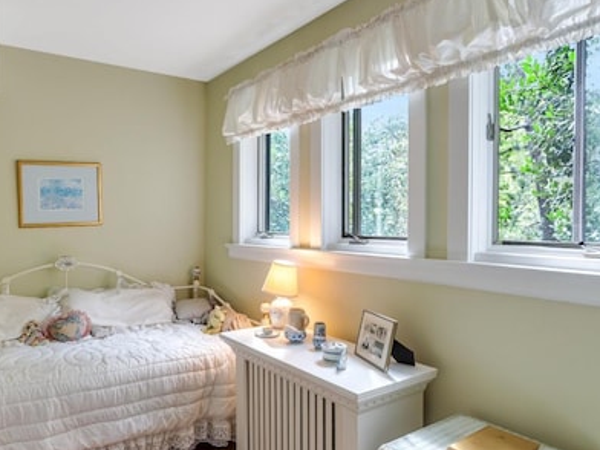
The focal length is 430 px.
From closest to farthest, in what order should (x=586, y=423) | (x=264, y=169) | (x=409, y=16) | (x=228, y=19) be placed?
(x=586, y=423), (x=409, y=16), (x=228, y=19), (x=264, y=169)

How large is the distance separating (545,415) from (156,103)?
308cm

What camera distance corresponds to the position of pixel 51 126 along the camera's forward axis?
286cm

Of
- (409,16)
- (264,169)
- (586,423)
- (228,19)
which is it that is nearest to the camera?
(586,423)

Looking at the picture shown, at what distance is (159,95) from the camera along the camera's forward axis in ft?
11.0

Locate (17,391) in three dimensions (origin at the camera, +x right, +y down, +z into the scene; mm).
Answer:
(-1346, 791, 1894)

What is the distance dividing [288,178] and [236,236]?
2.03 ft

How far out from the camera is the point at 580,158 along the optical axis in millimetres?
1673

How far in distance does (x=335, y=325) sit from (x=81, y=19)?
2.28 meters

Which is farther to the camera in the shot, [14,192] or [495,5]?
[14,192]

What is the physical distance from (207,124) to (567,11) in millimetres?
2669

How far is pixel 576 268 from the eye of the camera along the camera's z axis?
158cm

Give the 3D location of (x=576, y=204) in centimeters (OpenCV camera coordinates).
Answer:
(95, -7, 168)

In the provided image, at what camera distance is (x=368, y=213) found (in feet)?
7.90

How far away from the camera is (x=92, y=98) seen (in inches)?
119

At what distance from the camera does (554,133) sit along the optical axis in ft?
5.67

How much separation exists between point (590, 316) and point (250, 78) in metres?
2.32

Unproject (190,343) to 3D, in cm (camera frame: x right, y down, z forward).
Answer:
(-68, 72, 258)

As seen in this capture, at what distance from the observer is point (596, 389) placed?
60.2 inches

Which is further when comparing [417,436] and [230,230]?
[230,230]

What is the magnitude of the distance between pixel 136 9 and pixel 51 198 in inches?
56.9

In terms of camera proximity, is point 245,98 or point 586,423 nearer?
point 586,423

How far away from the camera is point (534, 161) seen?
1774mm
